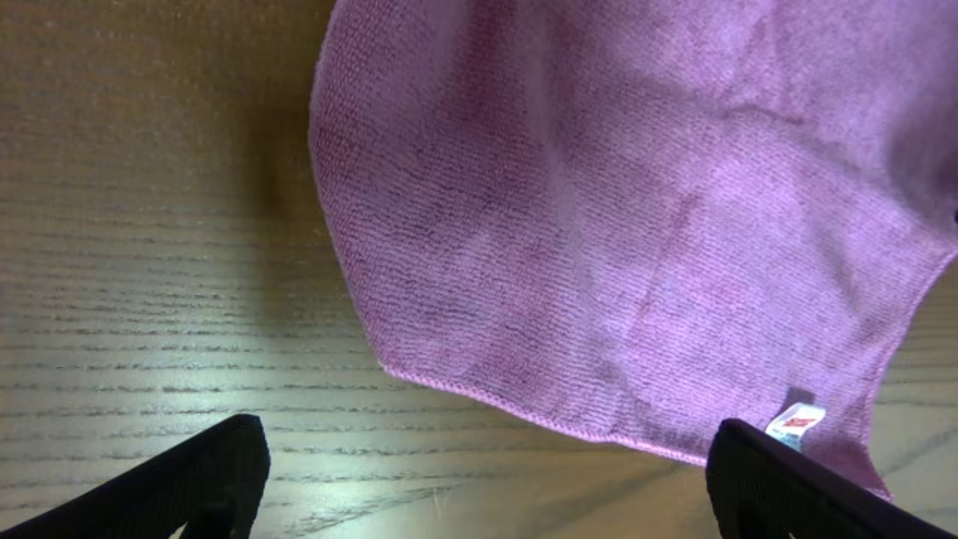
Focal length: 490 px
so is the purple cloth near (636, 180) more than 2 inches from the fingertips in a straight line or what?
yes
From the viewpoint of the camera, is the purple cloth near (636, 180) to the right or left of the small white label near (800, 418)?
left
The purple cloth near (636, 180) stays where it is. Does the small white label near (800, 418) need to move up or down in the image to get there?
up
